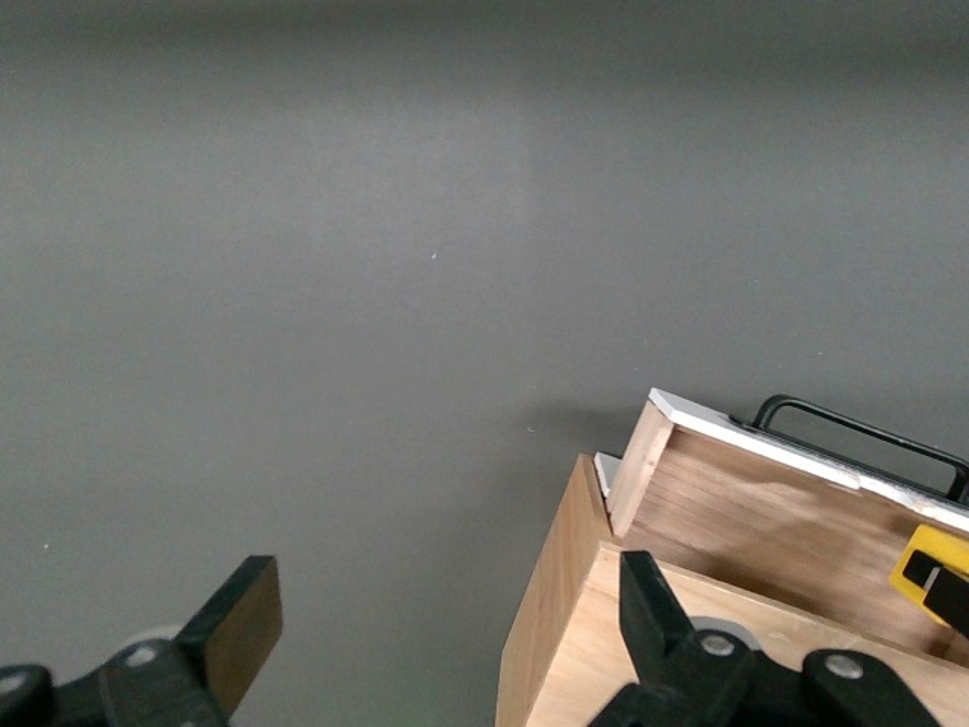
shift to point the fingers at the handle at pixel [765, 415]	right 21.5 centimeters / up 0.4 centimeters
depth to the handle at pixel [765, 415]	43.5 centimeters
